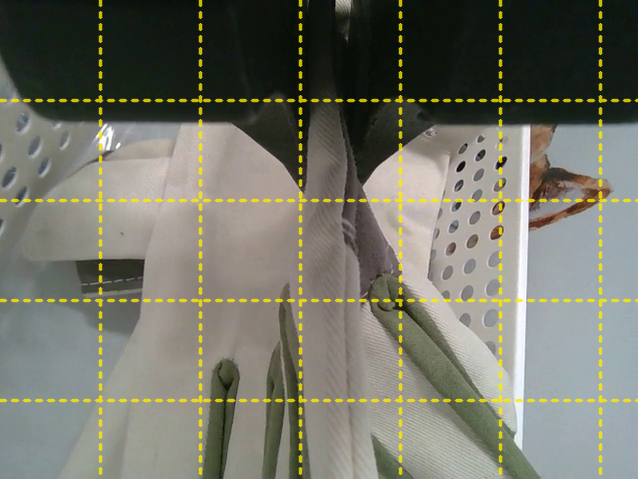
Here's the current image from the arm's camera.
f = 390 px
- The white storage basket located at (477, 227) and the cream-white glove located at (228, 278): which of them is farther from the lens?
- The white storage basket
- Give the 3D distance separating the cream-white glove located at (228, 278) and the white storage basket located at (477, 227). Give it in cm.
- 13 cm
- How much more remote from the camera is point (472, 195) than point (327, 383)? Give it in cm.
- 15 cm
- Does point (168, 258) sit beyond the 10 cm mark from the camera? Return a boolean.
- True
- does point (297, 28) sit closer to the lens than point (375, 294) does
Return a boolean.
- True
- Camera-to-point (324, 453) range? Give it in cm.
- 7 cm
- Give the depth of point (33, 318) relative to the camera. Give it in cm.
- 15 cm
